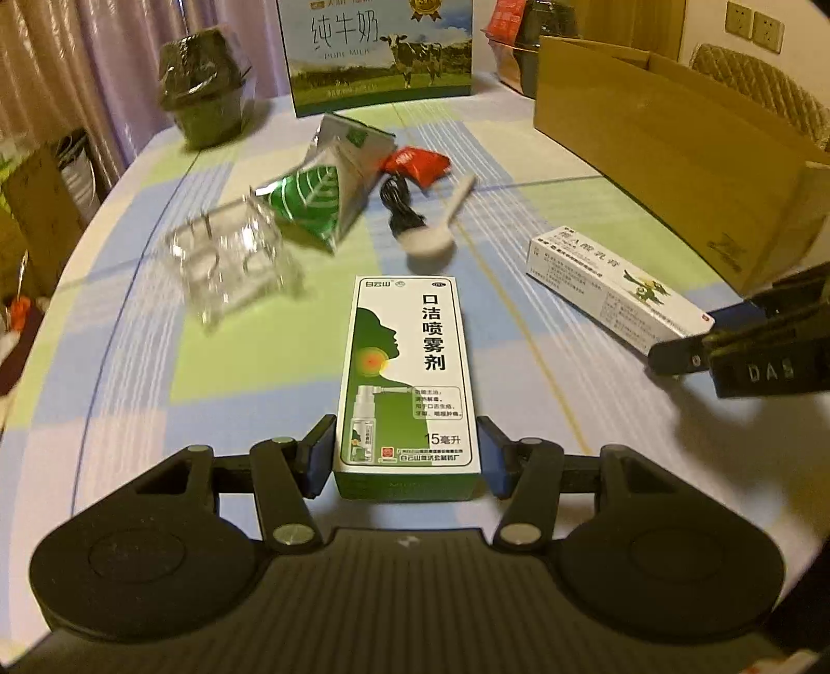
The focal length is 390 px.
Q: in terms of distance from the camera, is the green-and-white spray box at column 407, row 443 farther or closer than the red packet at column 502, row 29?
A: Closer.
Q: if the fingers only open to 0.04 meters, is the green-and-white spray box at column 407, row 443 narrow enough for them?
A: No.
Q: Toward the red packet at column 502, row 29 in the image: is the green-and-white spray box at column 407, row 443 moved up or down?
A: Up.
